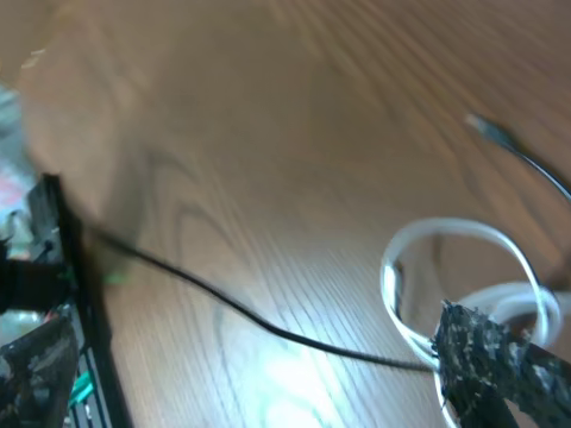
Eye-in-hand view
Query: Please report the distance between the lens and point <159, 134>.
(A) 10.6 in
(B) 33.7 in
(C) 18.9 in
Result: (C)
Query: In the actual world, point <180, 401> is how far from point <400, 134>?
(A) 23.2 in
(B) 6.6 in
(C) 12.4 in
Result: (C)
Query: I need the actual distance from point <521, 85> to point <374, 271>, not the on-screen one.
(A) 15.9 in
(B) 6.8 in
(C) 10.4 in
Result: (B)
